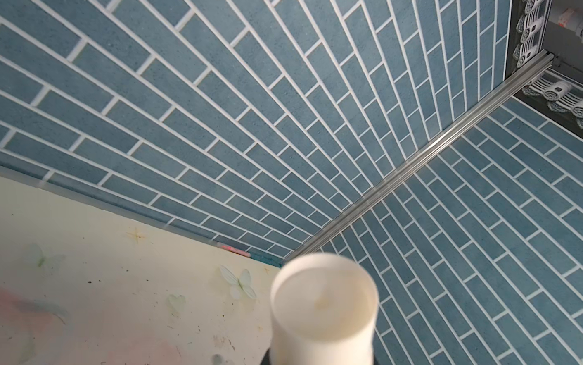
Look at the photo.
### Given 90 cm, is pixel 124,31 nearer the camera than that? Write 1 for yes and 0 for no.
1

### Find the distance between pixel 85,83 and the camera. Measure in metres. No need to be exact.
0.42 m.

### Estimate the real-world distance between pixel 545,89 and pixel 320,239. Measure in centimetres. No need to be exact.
73 cm.

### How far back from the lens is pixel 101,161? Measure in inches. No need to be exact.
20 in.

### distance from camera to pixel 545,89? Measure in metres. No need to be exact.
0.69 m.

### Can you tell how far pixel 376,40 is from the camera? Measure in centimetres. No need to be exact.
52 cm.

